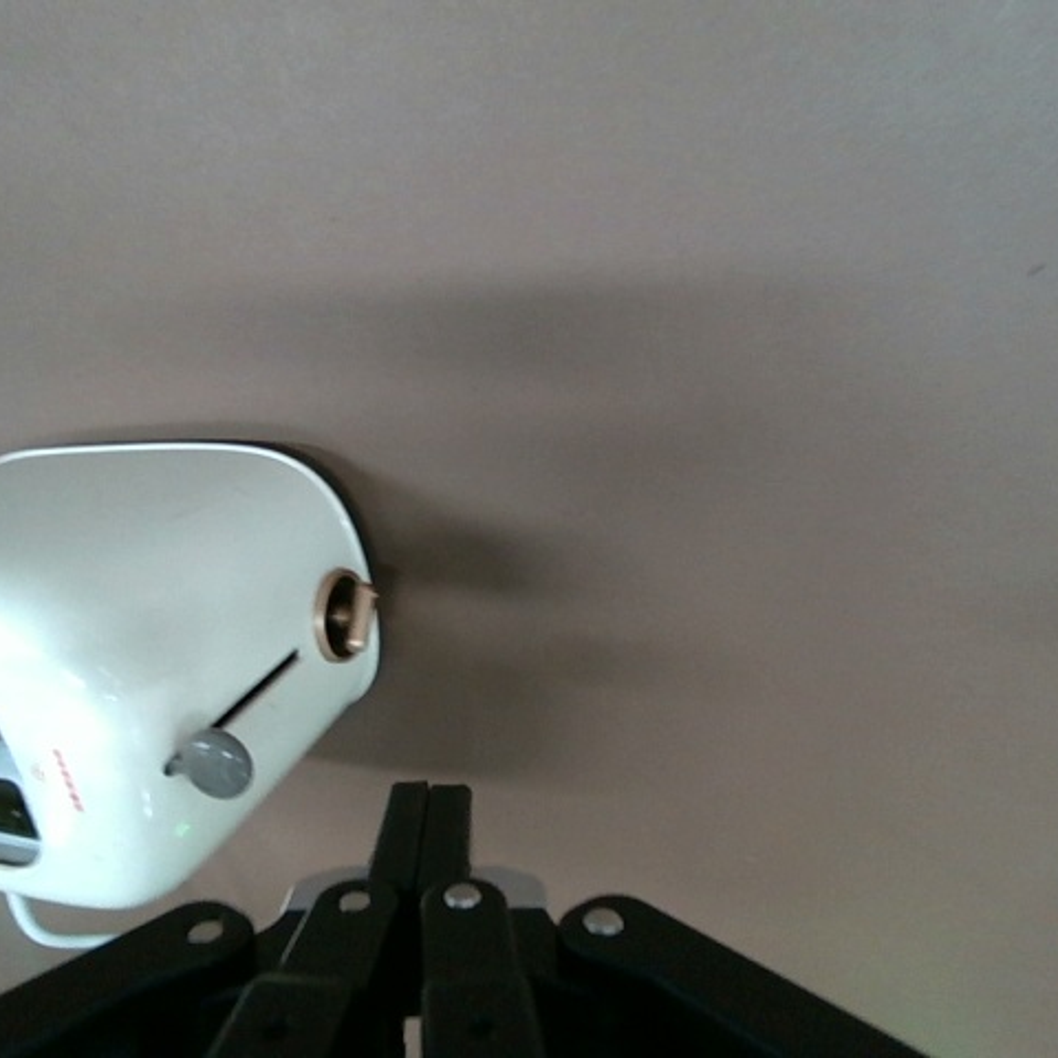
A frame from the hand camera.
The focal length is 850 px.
Which side of the brass-rimmed dial, left or right, should a spoon go if it must sit between the brass-rimmed dial and the toaster in the picture?
A) left
B) right
Answer:
A
With x growing to the right, is centre_x minus the button at pixel 219,761's x less than zero?
A) yes
B) no
Answer:
B
To drag the brass-rimmed dial away from the toaster, should I pull it leftward in the picture?
A) yes
B) no
Answer:
B
